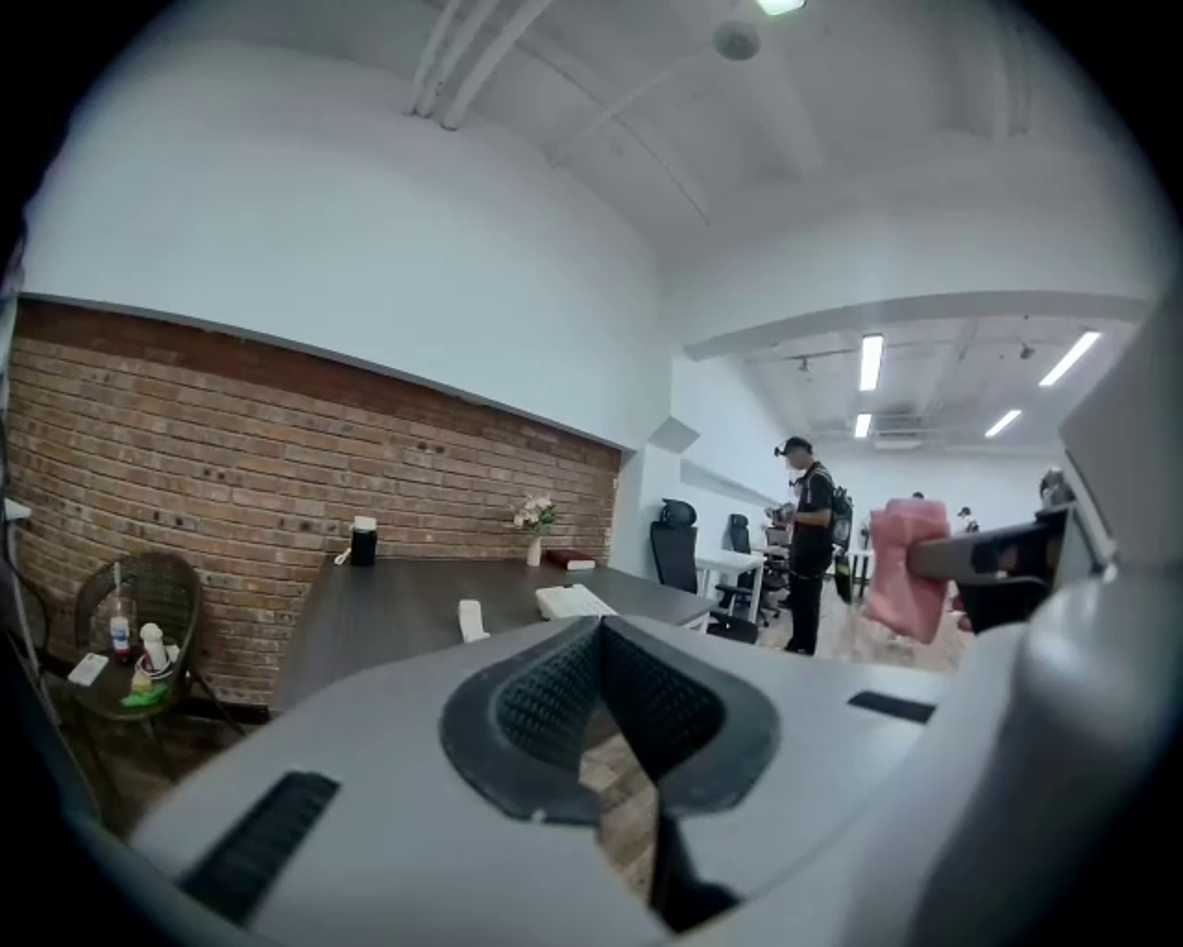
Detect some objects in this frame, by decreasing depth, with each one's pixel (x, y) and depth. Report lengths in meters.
black office chair: [775, 572], 3.299 m
black backpack: [841, 505], 1.648 m
black office chair: [673, 546], 1.609 m
black cup: [363, 542], 0.736 m
white plastic object: [572, 600], 0.689 m
white plastic object: [470, 620], 0.537 m

